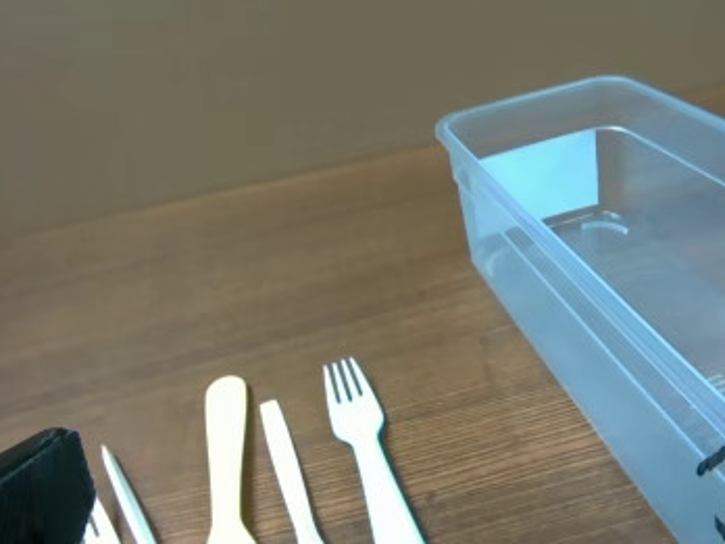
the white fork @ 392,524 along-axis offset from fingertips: 5.2 in
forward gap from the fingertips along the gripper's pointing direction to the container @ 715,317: 9.5 in
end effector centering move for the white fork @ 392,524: left 0.3 in, down 6.7 in
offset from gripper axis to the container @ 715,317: right 6.6 in, down 5.4 in
